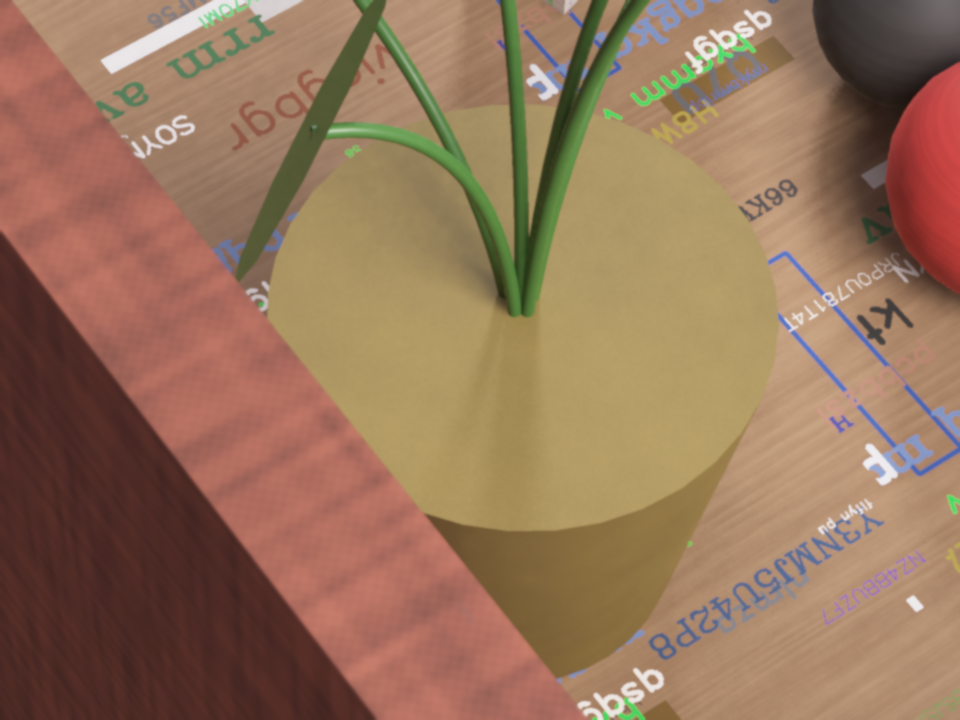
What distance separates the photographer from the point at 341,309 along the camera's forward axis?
99.8 cm

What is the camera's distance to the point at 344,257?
3.306 feet

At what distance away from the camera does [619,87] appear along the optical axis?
47.06 inches

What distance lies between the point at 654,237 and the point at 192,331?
0.565m

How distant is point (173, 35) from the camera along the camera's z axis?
1.203 meters

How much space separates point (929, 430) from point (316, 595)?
70.9 centimetres

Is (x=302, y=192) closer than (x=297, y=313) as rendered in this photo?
No

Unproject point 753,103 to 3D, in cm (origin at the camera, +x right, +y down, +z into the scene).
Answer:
(8.8, -8.2, 119.3)

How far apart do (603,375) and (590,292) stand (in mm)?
27

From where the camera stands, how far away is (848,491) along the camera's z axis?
1115 millimetres

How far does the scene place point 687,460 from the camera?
97.5cm

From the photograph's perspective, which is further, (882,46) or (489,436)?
(882,46)

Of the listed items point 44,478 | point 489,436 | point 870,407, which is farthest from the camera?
point 870,407

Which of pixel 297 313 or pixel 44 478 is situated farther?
pixel 297 313

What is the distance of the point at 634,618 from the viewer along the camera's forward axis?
1065mm

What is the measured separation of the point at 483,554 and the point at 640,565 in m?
0.055

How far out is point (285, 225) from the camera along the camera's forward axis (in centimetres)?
116.3

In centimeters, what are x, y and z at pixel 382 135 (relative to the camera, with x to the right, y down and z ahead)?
(-2.4, -5.5, 91.6)

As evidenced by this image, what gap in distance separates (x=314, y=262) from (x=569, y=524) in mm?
106

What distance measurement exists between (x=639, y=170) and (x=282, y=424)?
1.915 feet

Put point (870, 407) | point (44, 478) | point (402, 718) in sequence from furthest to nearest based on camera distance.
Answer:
point (870, 407)
point (44, 478)
point (402, 718)

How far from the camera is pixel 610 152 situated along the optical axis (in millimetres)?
1029

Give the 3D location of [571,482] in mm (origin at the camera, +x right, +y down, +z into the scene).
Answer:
(24, 32, 971)
